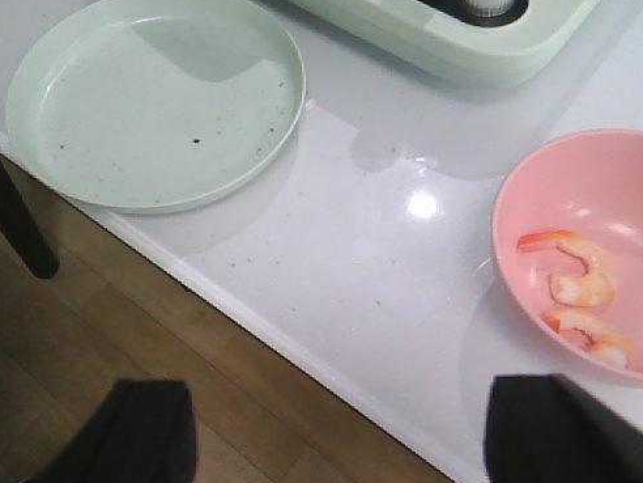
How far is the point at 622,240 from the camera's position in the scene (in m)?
0.35

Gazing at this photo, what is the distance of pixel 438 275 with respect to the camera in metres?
0.36

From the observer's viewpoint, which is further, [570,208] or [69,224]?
[69,224]

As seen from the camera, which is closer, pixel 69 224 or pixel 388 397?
pixel 388 397

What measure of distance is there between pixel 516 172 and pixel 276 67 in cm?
18.9

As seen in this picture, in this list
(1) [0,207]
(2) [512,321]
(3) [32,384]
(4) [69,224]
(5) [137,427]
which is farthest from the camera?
(4) [69,224]

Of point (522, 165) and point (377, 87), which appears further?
point (377, 87)

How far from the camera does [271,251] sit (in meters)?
0.37

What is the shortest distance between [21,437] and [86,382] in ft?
0.44

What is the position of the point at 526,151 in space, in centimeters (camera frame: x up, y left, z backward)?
(5.6, -12.7, -40.1)

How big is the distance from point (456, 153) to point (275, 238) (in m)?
0.13

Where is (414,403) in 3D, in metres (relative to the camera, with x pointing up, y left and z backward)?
(-0.081, -0.047, -0.322)

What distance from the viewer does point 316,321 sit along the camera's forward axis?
346 mm

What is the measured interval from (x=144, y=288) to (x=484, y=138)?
0.95 m

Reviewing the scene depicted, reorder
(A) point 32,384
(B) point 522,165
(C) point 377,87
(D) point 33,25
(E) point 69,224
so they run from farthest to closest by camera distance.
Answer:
1. (E) point 69,224
2. (A) point 32,384
3. (D) point 33,25
4. (C) point 377,87
5. (B) point 522,165

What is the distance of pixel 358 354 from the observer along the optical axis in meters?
0.34

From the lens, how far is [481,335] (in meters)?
0.34

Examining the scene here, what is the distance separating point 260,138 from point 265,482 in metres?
0.79

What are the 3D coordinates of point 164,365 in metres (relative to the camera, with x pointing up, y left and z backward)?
(-0.222, 0.282, -1.155)

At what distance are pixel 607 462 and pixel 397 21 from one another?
0.34 metres

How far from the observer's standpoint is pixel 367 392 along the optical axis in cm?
32.6

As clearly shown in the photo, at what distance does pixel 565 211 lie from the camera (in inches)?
13.90

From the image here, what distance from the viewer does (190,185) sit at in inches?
15.11
